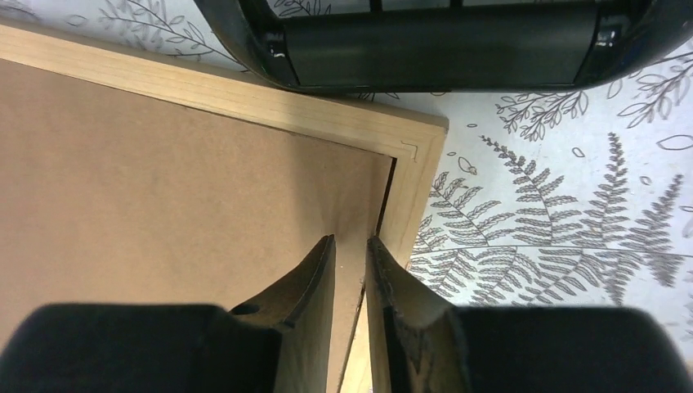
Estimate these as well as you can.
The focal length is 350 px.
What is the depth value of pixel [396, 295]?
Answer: ~3.3 in
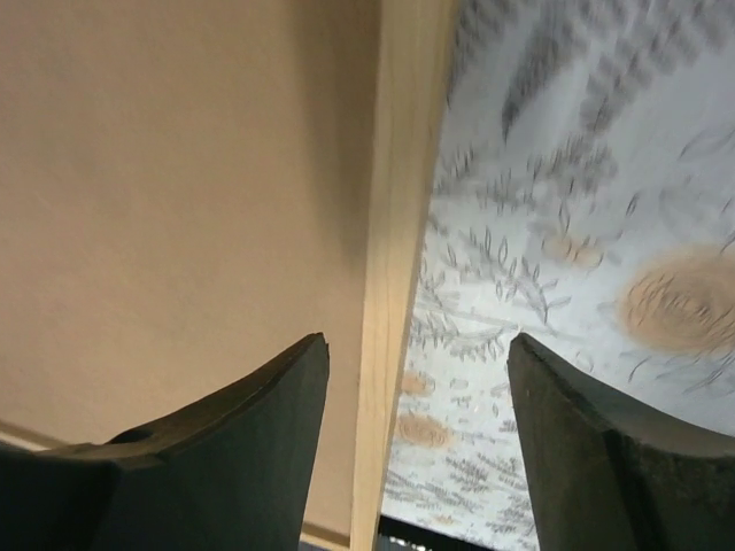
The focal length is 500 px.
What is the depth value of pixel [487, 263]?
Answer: ~6.5 in
